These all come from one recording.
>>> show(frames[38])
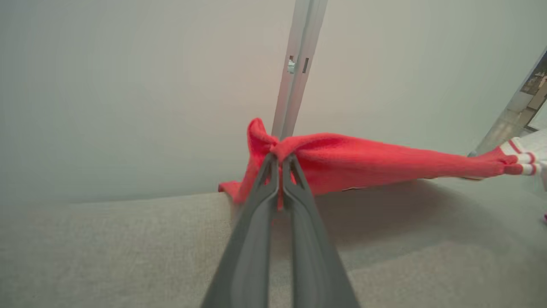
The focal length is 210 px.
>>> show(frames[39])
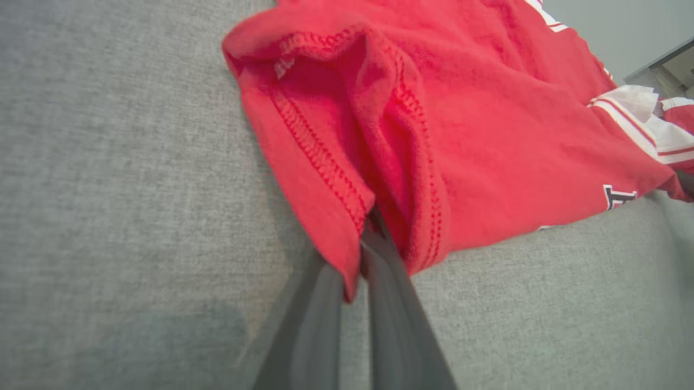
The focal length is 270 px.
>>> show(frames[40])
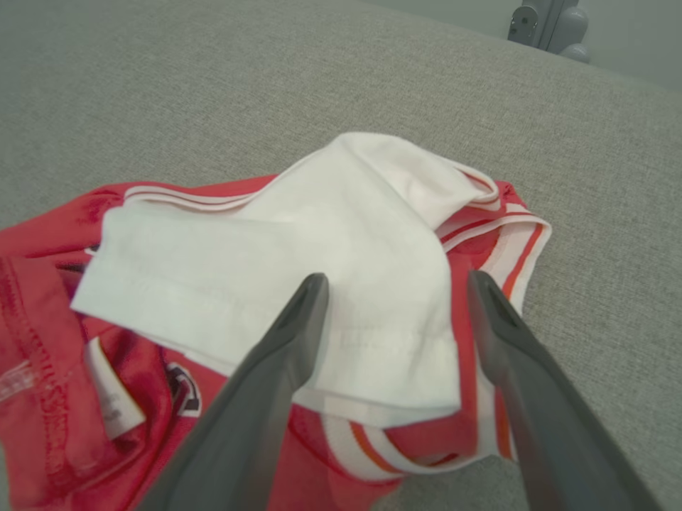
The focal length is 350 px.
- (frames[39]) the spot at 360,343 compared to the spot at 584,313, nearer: the spot at 360,343
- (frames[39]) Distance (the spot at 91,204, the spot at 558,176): 21.5 centimeters
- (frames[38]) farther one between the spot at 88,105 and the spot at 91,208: the spot at 88,105
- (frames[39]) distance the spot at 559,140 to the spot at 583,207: 4.6 centimeters
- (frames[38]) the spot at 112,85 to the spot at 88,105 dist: 6.1 centimeters
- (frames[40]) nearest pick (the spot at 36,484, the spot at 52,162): the spot at 36,484
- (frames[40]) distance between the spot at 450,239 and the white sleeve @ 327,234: 4.8 centimeters
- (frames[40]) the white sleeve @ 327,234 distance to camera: 11.4 centimeters
